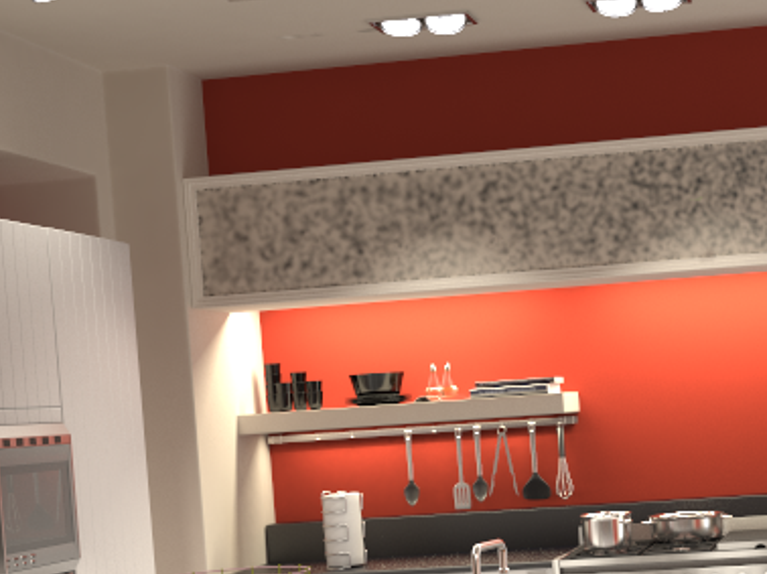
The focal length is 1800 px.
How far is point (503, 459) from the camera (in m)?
7.612
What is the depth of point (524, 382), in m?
7.423
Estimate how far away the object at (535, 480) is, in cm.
761.5
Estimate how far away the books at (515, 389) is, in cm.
741.9
